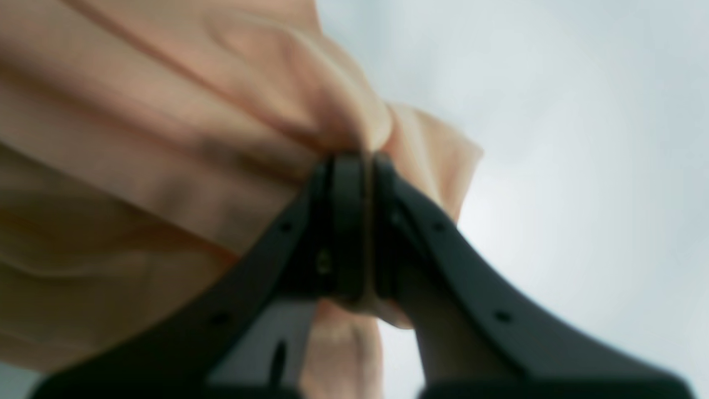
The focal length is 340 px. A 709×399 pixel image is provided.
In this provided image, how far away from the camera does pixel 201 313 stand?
0.199 feet

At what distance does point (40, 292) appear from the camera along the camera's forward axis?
0.427 ft

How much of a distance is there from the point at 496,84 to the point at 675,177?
5.84 inches

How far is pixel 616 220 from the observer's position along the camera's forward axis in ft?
0.706

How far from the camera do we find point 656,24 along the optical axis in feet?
0.644

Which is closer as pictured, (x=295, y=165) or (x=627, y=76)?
(x=295, y=165)

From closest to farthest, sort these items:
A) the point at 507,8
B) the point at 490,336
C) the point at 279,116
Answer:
the point at 490,336
the point at 279,116
the point at 507,8

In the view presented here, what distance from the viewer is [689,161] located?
219 millimetres

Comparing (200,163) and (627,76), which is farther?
(627,76)

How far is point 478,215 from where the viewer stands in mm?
195

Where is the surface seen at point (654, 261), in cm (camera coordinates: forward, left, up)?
(22.8, -20.5, -4.2)

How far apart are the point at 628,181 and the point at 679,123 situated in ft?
0.168

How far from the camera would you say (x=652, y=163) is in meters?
0.213

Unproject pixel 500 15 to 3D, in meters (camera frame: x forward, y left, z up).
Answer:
(0.178, -0.078, 0.098)

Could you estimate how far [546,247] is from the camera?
0.687 ft

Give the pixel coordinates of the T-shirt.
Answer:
(151, 157)

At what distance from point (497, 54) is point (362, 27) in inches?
2.96

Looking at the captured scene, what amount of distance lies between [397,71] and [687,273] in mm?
255
